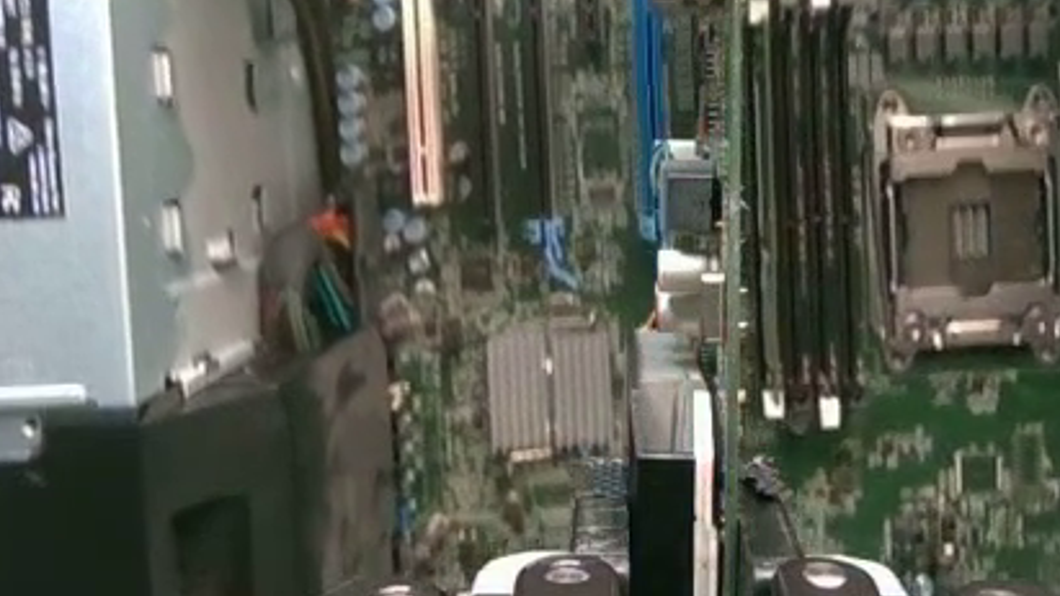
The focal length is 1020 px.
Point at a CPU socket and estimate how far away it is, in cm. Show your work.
Location: (973, 199)
Edge pixels: (970, 114), (977, 346)
Size in the image = √((977 − 970)² + (346 − 114)²) = 232 px
Real size ≈ 8.5 cm
Depth = focal length × real size / size in the image = 1020 × 8.5 / 232 = 37.4 cm
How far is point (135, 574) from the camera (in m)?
0.230
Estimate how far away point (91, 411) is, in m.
0.230
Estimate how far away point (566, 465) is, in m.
0.377
